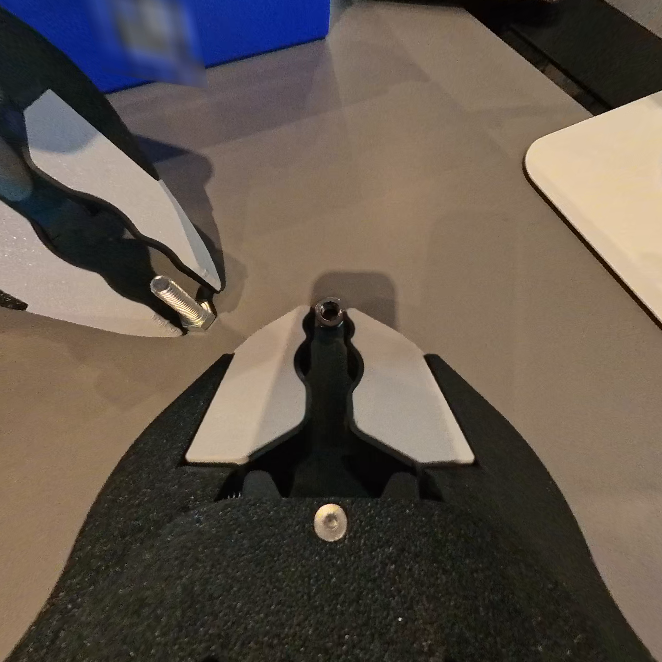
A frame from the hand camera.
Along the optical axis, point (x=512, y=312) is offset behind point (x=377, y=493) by 29 mm.
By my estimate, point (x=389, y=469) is 67 mm from the camera.
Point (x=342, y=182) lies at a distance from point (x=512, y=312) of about 132 mm.
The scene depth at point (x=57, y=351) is 149 mm.
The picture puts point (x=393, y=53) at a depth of 227 mm.
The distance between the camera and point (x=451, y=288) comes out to 160 mm.
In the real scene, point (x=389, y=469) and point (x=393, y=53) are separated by 308 mm, point to point.
